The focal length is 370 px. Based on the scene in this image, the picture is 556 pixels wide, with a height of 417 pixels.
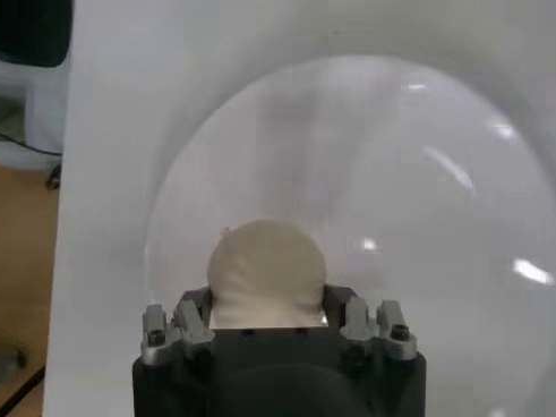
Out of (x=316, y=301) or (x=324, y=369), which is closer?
(x=324, y=369)

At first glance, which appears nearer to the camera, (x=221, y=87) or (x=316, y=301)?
(x=316, y=301)

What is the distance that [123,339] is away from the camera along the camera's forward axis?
0.29 meters

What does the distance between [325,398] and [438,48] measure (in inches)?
11.30

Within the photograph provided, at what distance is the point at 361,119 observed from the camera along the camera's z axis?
0.948 feet

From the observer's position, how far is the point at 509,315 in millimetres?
298

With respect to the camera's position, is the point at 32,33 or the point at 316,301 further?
the point at 32,33

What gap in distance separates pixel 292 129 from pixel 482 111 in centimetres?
13.9

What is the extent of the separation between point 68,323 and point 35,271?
877 mm

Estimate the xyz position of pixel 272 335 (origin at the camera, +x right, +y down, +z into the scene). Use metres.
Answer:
(-0.003, 0.056, 0.163)

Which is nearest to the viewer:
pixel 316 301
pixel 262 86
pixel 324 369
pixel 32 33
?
pixel 324 369

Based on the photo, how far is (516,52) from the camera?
1.016 feet

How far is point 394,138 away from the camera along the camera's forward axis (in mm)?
292

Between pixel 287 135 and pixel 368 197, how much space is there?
81 mm

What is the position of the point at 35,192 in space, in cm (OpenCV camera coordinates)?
(-67.4, -4.6, 99.6)

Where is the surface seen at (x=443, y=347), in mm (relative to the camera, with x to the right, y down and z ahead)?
(133, 112, 304)

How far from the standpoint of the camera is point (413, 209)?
0.30 meters

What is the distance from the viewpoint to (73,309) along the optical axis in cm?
29.2

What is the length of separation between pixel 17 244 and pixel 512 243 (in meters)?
1.15

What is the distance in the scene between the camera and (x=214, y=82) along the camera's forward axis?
0.30 metres

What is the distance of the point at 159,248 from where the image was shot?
0.27 meters

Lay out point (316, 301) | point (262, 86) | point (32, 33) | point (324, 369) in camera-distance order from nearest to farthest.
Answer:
point (324, 369), point (316, 301), point (262, 86), point (32, 33)

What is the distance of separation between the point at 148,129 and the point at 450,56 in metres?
0.25
